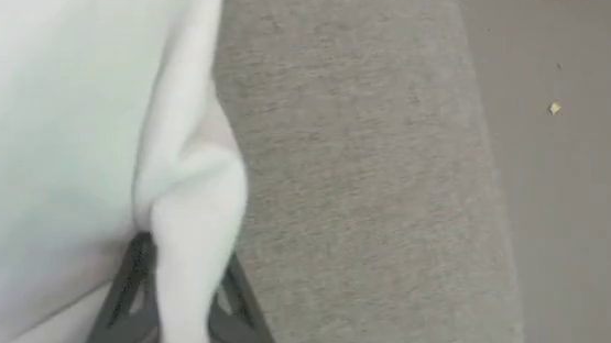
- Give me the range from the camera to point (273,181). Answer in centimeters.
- Roughly 15.4 cm.
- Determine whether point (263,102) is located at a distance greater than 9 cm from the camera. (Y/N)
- Y.
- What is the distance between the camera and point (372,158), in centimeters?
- Roughly 17.3 cm.
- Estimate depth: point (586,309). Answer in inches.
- Roughly 26.4 in.
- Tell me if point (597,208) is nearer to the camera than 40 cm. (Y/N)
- N.
